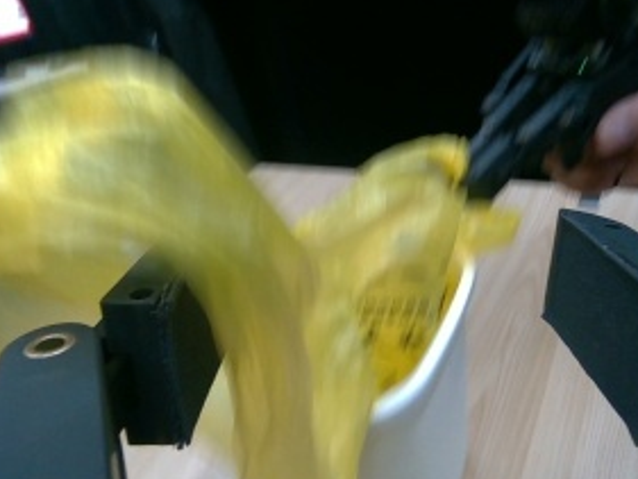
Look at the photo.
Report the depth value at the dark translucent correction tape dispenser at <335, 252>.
Not visible
From where this photo was taken, how far away is the spot at pixel <527, 477>?
Around 29.6cm
Distance between the spot at pixel <396, 105> and the spot at pixel <246, 366> please
Around 131.0cm
What's the distance to the bin at <418, 416> from the camera position?
Around 19.6cm
How far is the blurred bag at <132, 178> located from the spot at pixel <182, 166>?
Around 0.8cm
